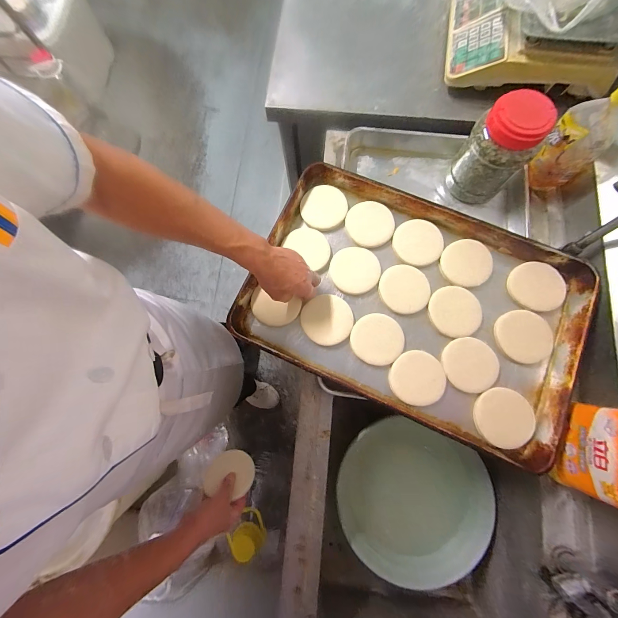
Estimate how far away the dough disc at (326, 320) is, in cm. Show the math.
Endpoints: (299, 320), (354, 320)
Physical span ≈ 10.8 cm
Span in pixels = 354 - 299 = 55 px
Focal length ≈ 280 px
Distance = focal length * physical span / span in pixels = 280 * 10.8 / 55 = 55.0 cm
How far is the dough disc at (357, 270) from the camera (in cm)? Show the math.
Endpoints: (328, 270), (381, 270)
Physical span ≈ 11.0 cm
Span in pixels = 381 - 328 = 53 px
Distance = focal length * physical span / span in pixels = 280 * 11.0 / 53 = 58.1 cm
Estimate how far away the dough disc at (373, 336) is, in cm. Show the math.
Endpoints: (349, 339), (405, 339)
Physical span ≈ 11.0 cm
Span in pixels = 405 - 349 = 56 px
Distance = focal length * physical span / span in pixels = 280 * 11.0 / 56 = 55.0 cm
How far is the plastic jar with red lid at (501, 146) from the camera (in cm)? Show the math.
Endpoints: (544, 94), (454, 198)
Physical span ≈ 29.3 cm
Span in pixels = sqrt((544 - 454)^2 + (198 - 94)^2) = 138 px
Distance = focal length * physical span / span in pixels = 280 * 29.3 / 138 = 59.4 cm
